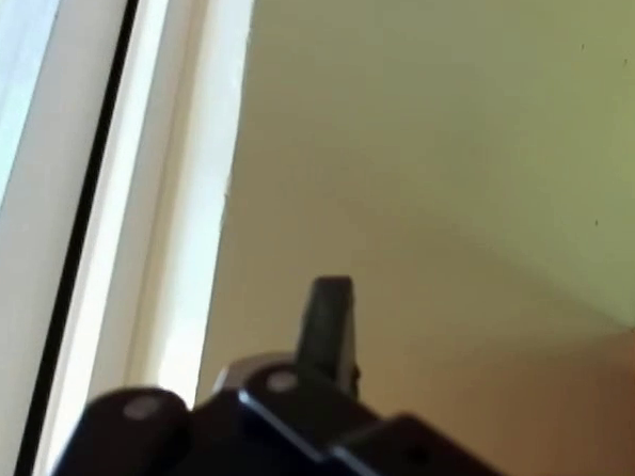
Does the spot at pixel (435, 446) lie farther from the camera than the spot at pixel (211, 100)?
no

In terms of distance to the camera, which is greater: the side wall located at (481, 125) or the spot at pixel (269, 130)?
the side wall located at (481, 125)

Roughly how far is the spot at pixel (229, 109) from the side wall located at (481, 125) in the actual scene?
16.7 cm

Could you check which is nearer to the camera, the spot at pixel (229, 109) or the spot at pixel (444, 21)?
the spot at pixel (229, 109)

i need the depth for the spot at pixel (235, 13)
36.6 cm

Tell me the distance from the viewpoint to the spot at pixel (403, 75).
40.9 cm

